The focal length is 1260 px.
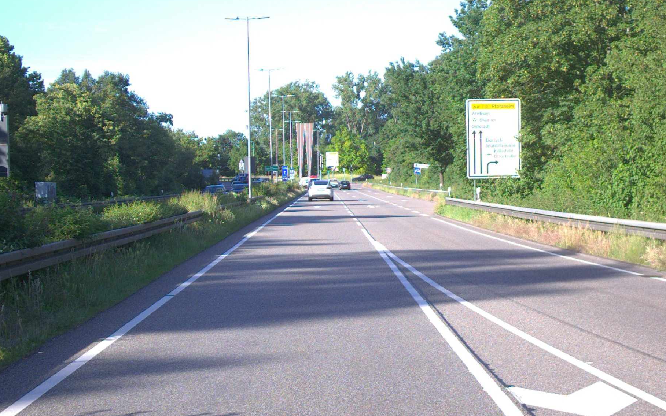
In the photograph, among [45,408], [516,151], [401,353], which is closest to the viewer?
[45,408]

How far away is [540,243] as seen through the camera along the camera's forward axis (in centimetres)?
3213

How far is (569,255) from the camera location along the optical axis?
27.3 meters

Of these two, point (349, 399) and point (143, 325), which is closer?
point (349, 399)

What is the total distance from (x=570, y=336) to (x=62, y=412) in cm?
625

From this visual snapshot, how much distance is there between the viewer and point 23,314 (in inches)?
530

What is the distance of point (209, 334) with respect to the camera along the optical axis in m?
13.1

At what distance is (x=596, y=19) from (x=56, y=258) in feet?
110

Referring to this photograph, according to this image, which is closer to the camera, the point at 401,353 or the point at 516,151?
the point at 401,353

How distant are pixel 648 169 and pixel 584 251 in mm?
6884

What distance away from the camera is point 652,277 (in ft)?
70.7

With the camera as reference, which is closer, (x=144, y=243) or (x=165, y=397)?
(x=165, y=397)

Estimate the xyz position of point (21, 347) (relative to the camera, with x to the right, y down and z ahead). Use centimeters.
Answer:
(-296, 132, 1192)

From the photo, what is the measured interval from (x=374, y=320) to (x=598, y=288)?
5814 millimetres

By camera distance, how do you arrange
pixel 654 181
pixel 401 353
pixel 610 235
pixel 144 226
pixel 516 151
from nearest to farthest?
pixel 401 353
pixel 144 226
pixel 610 235
pixel 654 181
pixel 516 151

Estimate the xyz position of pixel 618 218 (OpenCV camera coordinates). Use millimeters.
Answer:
(6574, 232, 28912)

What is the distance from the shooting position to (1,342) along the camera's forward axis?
1188 centimetres

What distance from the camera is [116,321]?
46.8ft

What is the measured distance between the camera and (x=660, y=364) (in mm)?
11216

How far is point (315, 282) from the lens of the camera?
19.6 metres

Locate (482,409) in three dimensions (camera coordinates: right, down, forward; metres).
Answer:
(1.05, 1.42, 8.88)

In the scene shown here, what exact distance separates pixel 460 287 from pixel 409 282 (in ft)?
3.89

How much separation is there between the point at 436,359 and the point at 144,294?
7.31 metres
